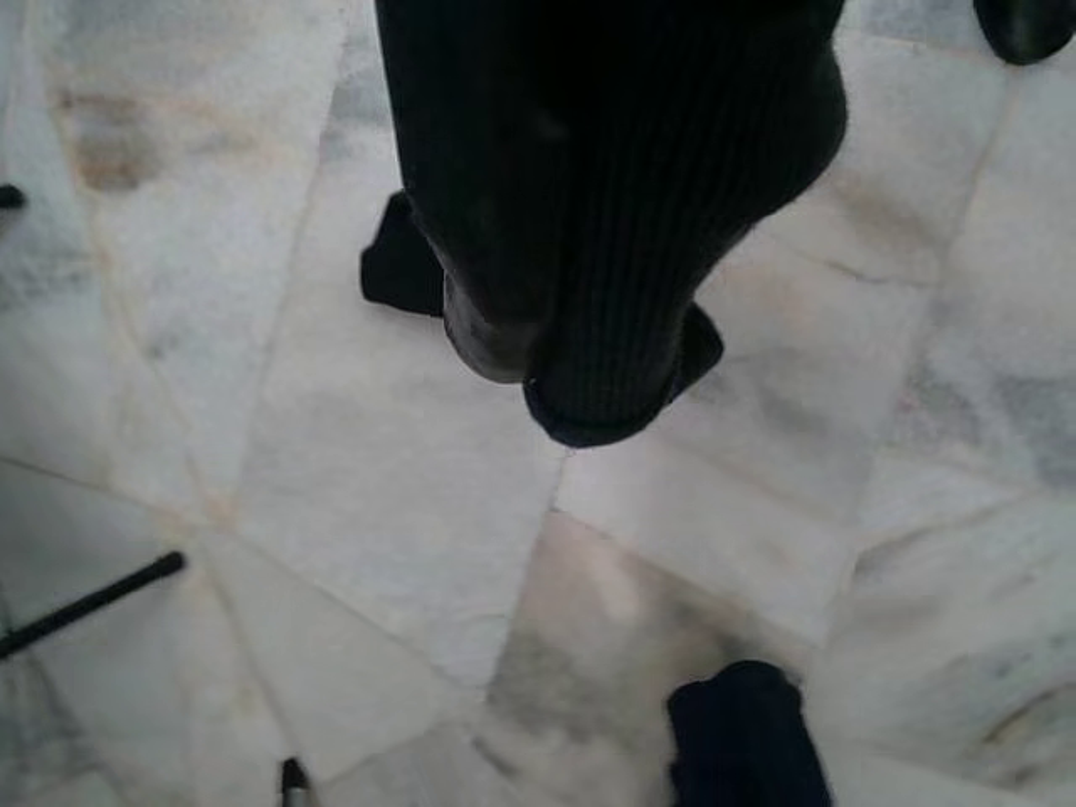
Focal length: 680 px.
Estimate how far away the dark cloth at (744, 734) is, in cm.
59.2
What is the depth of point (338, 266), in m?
0.659
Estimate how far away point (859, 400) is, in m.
0.610
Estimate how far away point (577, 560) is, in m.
0.663
